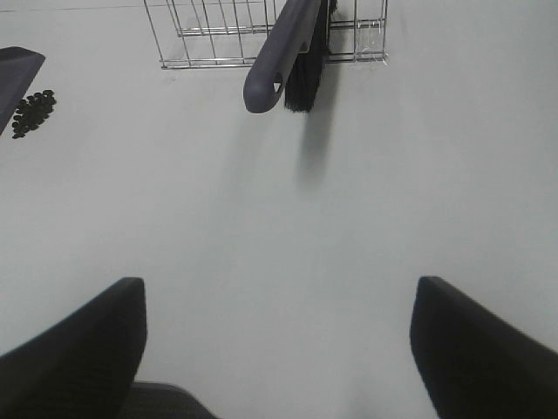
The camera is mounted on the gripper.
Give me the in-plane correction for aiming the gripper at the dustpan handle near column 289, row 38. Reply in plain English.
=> Roughly 15 mm right and 63 mm up.
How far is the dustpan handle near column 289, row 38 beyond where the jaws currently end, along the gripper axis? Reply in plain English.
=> Roughly 284 mm.
